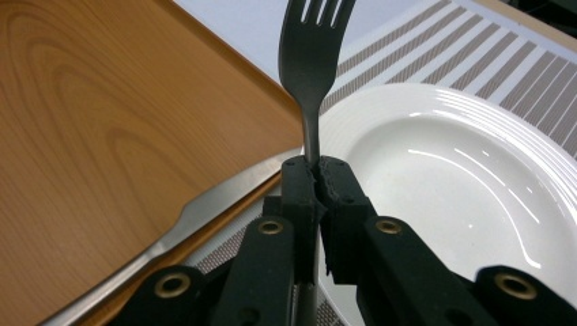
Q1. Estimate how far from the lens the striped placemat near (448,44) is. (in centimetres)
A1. ~33.2 cm.

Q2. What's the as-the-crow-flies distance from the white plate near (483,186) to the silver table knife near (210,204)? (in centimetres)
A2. ~19.9 cm.

